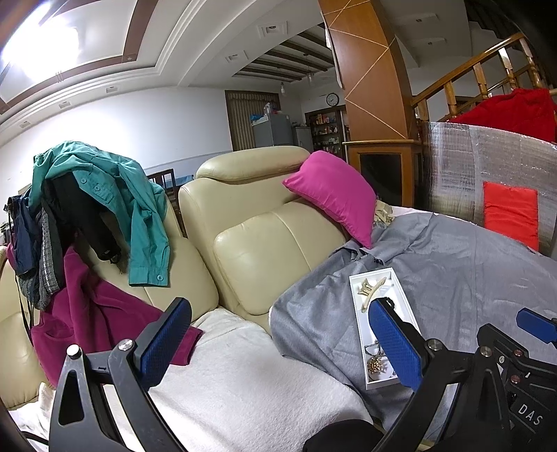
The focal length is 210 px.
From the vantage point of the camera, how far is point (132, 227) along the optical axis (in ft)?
1.75

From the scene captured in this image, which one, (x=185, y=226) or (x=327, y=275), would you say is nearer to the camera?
(x=327, y=275)

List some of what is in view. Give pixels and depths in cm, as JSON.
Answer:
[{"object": "white towel", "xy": [251, 376], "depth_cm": 38.1}, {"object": "tray", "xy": [390, 278], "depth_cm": 58.1}]

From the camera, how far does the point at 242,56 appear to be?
254.5 centimetres

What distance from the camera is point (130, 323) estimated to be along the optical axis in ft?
1.40

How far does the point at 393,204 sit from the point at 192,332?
1.21 metres

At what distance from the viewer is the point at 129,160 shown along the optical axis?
0.64 meters

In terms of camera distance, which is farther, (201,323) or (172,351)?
(201,323)

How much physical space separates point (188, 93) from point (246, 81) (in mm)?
1314

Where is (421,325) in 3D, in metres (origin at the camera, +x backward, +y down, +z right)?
(-0.405, 0.212, 0.351)

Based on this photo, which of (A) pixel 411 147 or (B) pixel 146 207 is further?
(A) pixel 411 147

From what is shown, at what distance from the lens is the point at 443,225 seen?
74.0 centimetres

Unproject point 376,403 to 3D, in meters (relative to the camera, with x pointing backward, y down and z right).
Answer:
(-0.338, 0.375, 0.223)

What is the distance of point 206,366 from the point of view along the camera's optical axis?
0.40 m

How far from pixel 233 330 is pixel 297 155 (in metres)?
0.73

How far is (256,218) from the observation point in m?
0.72

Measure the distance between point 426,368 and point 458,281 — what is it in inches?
26.58

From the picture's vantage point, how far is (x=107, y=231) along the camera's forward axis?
0.45 metres
